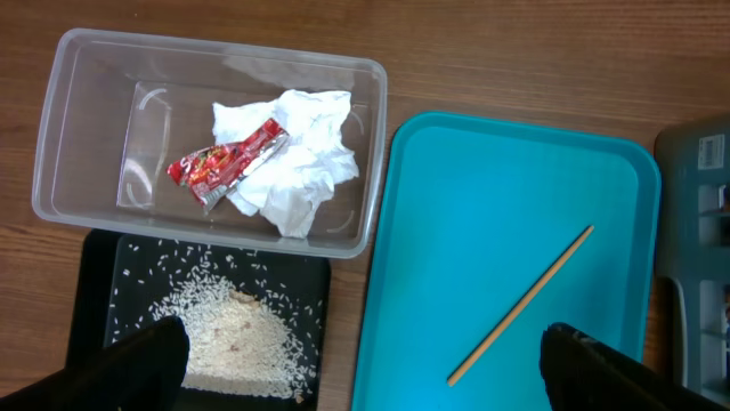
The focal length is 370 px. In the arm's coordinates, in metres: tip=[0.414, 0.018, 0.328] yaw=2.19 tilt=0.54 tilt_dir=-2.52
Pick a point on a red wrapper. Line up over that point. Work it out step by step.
Red wrapper: at (229, 163)
Spot straight below the gripper: (364, 260)
Gap right in the image ≈ -0.149 m
Gap up in the image ≈ 0.103 m
Image right, in the arm's axes = (cos(yaw), sin(yaw)) = (cos(2.19), sin(2.19)) = (-0.580, 0.814)
Image up, in the arm's axes = (-sin(yaw), cos(yaw)) = (-0.814, -0.580)
Move = gap right · image right + gap up · image up = -0.149 · (-0.580, 0.814) + 0.103 · (-0.814, -0.580) = (0.003, -0.181) m
Target = tip + move = (0.414, 0.018) + (0.003, -0.181) = (0.417, -0.163) m
Distance to move = √(0.003² + (-0.181)²) = 0.181 m
Lined up to begin with (within 0.02 m)? 0.181 ≥ 0.02, so no
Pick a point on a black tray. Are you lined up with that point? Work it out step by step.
Black tray: at (97, 285)
Spot straight below the gripper: (364, 260)
Gap right in the image ≈ -0.301 m
Gap up in the image ≈ -0.033 m
Image right, in the arm's axes = (cos(yaw), sin(yaw)) = (cos(2.19), sin(2.19)) = (-0.580, 0.814)
Image up, in the arm's axes = (-sin(yaw), cos(yaw)) = (-0.814, -0.580)
Move = gap right · image right + gap up · image up = -0.301 · (-0.580, 0.814) + (-0.033) · (-0.814, -0.580) = (0.201, -0.226) m
Target = tip + move = (0.414, 0.018) + (0.201, -0.226) = (0.615, -0.208) m
Distance to move = √(0.201² + (-0.226)²) = 0.302 m
Lined up (within 0.02 m)? 0.302 ≥ 0.02, so no
